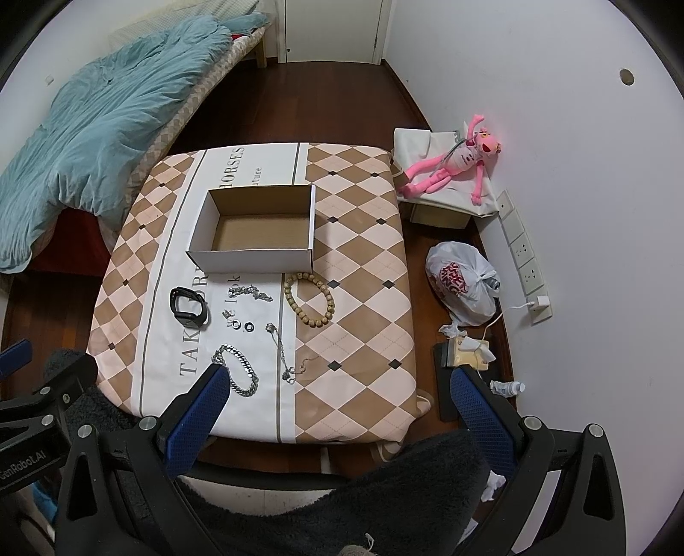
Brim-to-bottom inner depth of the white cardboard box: 6.8 cm
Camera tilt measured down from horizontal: 64°
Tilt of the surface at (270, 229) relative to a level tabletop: 1°
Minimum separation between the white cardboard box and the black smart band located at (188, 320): 3.4 cm
